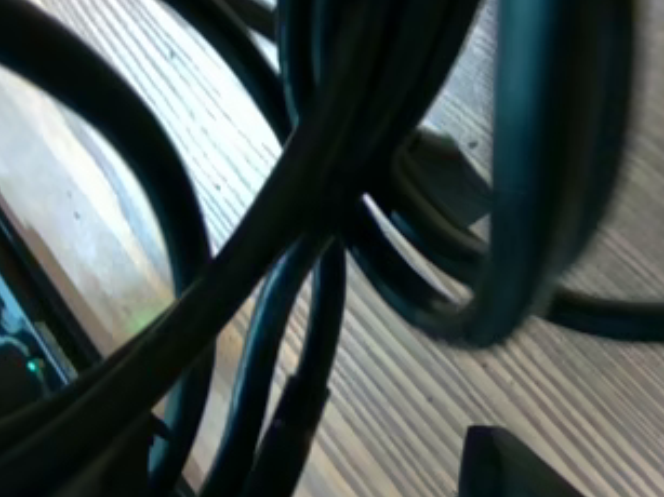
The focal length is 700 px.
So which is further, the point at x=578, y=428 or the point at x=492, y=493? The point at x=578, y=428.
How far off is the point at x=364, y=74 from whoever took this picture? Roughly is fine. 9 centimeters.
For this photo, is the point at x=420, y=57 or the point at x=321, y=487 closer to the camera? The point at x=420, y=57.
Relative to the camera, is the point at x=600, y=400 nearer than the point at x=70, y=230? Yes.
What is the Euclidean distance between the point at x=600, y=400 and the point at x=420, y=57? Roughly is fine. 16 centimeters.
